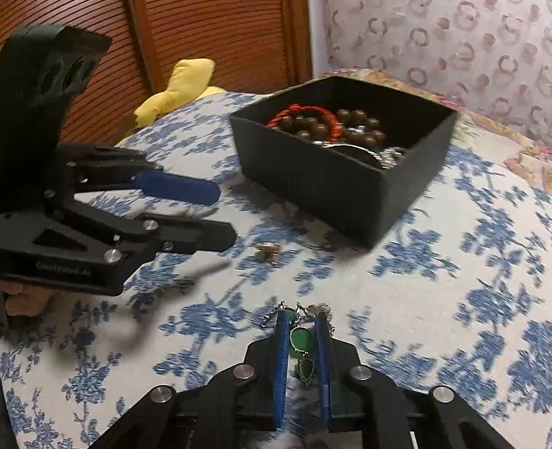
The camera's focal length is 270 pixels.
Tell me the distance between the camera and the surface at (99, 194). Tell me briefly.
=> 10 inches or so.
What is the depth value of the surface at (285, 232)? Tell me briefly.
=> Roughly 7 inches.
Depth reading at the surface at (205, 169)? Tell me briefly.
=> About 10 inches from the camera.
Which one is more in the foreground, the surface at (471, 347) or the surface at (465, 179)? Tell me briefly.
=> The closer one is the surface at (471, 347).
As seen in the photo, which lies farther from the camera: the surface at (337, 175) or the surface at (490, 150)? Tell me briefly.
=> That's the surface at (490, 150).
If you measured straight from the surface at (205, 169) to the surface at (490, 150) with a ruler, what would you get? Tell me briefly.
=> Approximately 39 inches.
how far apart the surface at (471, 347) and the surface at (285, 232)
Tell me briefly.
=> The distance is about 5 inches.
